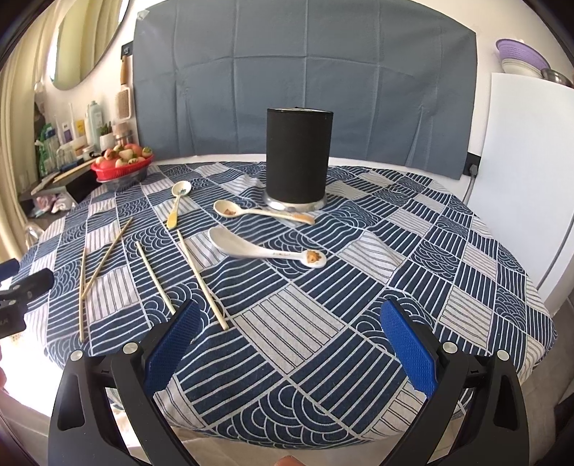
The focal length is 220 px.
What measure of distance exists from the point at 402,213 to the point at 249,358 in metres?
0.355

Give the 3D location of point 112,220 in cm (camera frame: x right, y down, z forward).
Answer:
(-32.5, -2.6, 32.2)

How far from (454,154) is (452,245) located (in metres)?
0.507

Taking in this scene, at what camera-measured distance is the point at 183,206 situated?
0.364 m

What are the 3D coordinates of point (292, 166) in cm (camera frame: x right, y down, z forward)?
(0.8, -10.0, 32.7)

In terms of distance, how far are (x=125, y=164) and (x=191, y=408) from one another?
507 mm

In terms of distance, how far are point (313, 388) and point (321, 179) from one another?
299mm

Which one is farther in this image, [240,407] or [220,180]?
[220,180]

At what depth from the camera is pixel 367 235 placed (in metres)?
0.300

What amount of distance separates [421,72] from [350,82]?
243 mm

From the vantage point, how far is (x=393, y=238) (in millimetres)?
306

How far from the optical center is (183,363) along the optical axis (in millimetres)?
144

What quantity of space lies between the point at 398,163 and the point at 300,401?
70.0cm

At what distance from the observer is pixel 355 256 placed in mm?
267

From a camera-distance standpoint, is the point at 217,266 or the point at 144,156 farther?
the point at 144,156

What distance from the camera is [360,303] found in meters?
0.206

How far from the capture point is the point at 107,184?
403 millimetres

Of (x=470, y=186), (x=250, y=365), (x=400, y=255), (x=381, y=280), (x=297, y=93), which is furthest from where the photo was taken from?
(x=470, y=186)

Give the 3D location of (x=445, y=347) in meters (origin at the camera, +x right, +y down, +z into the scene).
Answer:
(0.061, 0.043, 0.060)

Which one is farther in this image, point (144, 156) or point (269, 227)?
point (144, 156)

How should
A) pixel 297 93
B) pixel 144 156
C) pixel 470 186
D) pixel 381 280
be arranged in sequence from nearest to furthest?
pixel 381 280 → pixel 144 156 → pixel 297 93 → pixel 470 186

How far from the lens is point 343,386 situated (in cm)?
13.6

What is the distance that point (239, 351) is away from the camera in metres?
0.160
